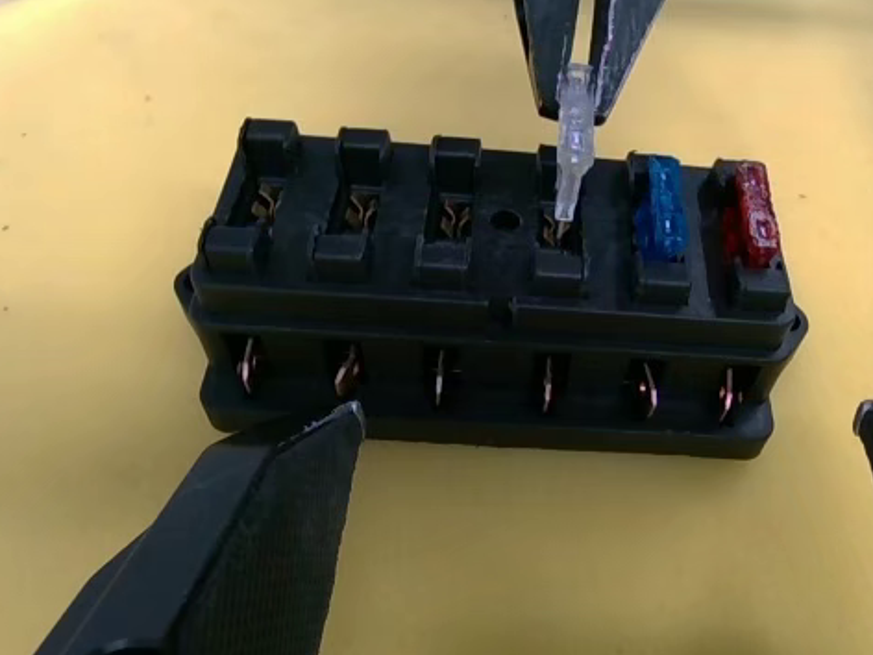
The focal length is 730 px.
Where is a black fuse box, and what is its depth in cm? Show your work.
Pixel: (404, 278)
Endpoints: (184, 272), (795, 305)
Size in pixels = sqrt((795 - 184)^2 + (305 - 272)^2) = 612 px
Actual size: about 9.4 cm
Depth = focal length * actual size / size in pixels = 730 * 9.4 / 612 = 11.2 cm
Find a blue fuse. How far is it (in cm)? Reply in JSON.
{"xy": [659, 221], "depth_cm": 11.3}
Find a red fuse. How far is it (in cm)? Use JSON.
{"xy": [750, 221], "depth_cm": 11.4}
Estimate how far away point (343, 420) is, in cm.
9.7
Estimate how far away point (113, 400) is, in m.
0.12
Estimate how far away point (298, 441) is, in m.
0.08
